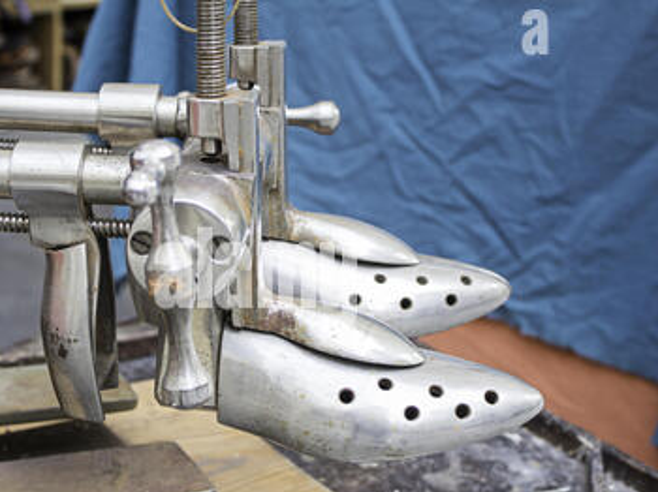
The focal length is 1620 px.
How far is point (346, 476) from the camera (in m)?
0.99
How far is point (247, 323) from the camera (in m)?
0.76
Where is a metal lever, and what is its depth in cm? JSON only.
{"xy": [168, 276], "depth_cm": 68.3}
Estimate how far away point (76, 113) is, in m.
0.85
